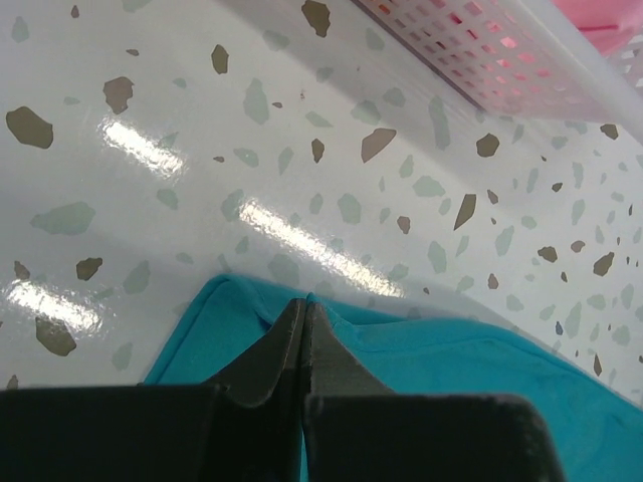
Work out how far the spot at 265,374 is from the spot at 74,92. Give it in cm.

16.5 cm

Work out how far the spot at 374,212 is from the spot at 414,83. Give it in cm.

8.0 cm

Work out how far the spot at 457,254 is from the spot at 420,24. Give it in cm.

13.3 cm

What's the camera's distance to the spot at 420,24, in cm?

18.6 cm

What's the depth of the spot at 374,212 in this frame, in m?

0.225 m

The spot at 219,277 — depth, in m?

0.198 m

